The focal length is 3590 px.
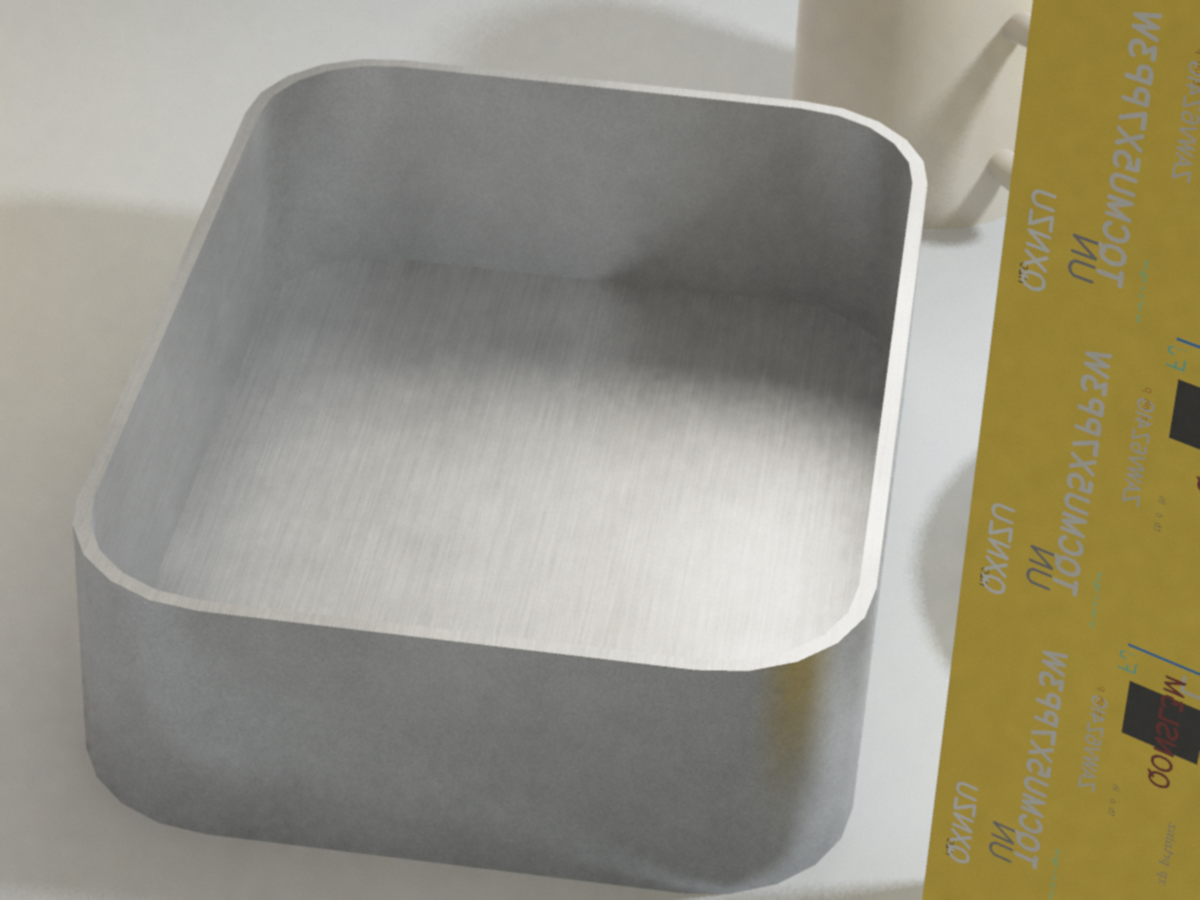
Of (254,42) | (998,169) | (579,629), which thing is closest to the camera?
(579,629)

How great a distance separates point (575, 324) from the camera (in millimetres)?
1068

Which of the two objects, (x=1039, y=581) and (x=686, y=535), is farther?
(x=686, y=535)

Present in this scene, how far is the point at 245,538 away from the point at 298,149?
0.14 meters

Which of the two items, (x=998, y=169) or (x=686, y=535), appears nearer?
(x=686, y=535)

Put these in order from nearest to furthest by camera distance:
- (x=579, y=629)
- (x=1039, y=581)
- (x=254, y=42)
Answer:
1. (x=1039, y=581)
2. (x=579, y=629)
3. (x=254, y=42)

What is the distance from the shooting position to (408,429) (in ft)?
3.35

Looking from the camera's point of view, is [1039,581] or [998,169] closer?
[1039,581]

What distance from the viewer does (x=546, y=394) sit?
1.04 m

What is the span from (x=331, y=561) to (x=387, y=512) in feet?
0.09

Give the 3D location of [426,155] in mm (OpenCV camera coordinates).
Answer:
(-52, -88, 1071)

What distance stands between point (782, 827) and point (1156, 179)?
23.2 cm

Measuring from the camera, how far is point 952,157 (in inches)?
43.72

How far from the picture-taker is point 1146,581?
0.75m

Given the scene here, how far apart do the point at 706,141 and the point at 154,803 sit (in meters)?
0.28

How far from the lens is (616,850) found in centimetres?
86.8

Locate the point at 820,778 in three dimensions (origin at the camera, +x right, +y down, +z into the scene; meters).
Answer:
(0.053, 0.079, 0.866)

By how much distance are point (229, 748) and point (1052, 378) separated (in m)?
0.24

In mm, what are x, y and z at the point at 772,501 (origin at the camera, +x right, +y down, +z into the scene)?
(48, 14, 1000)

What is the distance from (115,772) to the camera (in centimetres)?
88.9

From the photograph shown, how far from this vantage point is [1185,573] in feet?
2.42

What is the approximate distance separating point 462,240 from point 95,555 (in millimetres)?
257

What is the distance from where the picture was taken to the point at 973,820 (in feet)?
2.65
